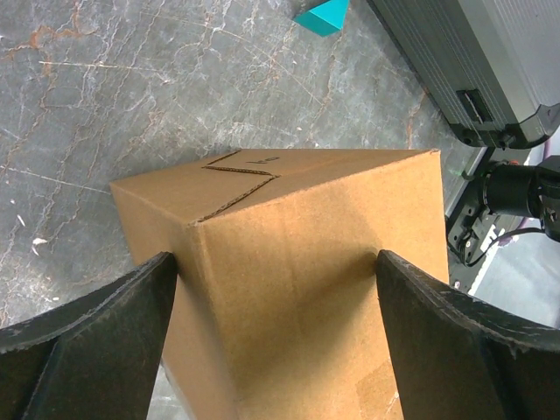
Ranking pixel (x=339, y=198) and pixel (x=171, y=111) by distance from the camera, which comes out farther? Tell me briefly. Pixel (x=171, y=111).
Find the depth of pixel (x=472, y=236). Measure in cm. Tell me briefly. Approximately 48.0 cm.
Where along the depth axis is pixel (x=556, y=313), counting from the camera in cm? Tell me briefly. It's about 65.1 cm away.
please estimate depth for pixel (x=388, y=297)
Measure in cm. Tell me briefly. I'd say 12.9 cm.
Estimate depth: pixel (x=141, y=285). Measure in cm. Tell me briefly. I'd say 11.0 cm.
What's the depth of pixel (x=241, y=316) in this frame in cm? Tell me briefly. 12.0 cm, roughly.
